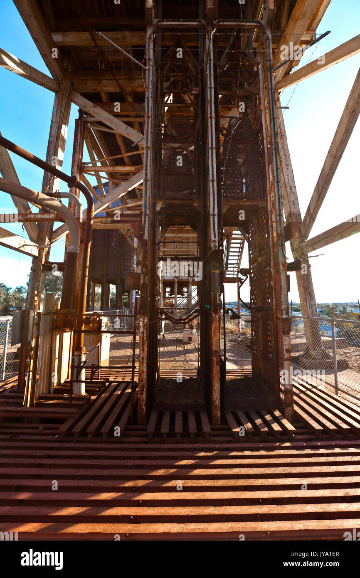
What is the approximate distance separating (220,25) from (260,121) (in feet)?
7.51

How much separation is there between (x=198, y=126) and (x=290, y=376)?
6.34 metres

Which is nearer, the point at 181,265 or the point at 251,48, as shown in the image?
the point at 251,48

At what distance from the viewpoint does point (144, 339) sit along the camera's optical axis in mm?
4723

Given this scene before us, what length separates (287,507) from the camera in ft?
8.94

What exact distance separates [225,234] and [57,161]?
6833 mm

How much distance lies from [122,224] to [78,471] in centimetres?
1120

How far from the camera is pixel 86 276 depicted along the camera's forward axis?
6.83 meters

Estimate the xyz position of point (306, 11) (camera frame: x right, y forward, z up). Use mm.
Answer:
(3686, 7238, 8042)

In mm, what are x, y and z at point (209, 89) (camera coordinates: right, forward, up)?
(609, 5180, 4140)

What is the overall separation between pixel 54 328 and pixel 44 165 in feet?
14.8

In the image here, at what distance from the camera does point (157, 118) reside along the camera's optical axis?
21.5ft

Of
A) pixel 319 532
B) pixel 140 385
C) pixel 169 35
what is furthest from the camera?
pixel 169 35

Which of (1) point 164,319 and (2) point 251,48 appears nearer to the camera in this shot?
(1) point 164,319

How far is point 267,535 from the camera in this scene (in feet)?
7.89

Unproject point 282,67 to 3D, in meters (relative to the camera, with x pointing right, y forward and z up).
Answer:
(3.54, 8.66, 7.67)

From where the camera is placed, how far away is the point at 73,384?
5801 mm

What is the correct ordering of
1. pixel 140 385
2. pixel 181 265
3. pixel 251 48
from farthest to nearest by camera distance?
pixel 181 265
pixel 251 48
pixel 140 385

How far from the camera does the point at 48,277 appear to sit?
42.5 meters

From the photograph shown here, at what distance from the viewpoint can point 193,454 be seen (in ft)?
12.1

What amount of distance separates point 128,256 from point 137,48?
2027cm

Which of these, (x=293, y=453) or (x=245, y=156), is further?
(x=245, y=156)

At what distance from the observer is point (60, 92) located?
28.7 feet
